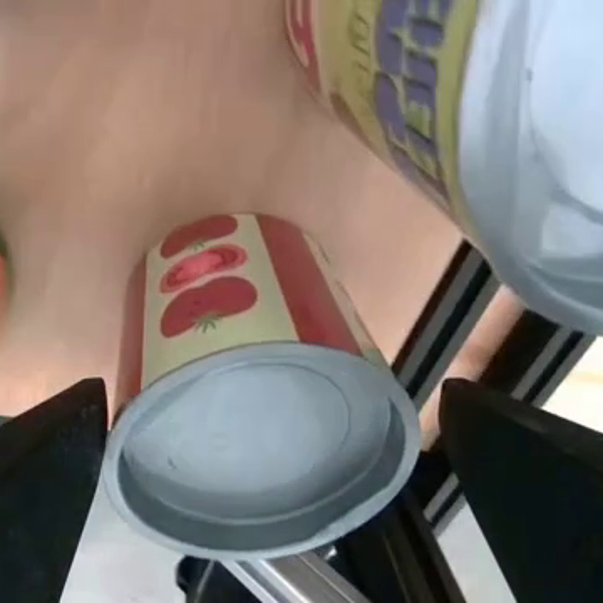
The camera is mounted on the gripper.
Where along the depth axis is the tomato can at (260, 426), counting from the camera? A rough figure will do. Approximately 0.11 metres.
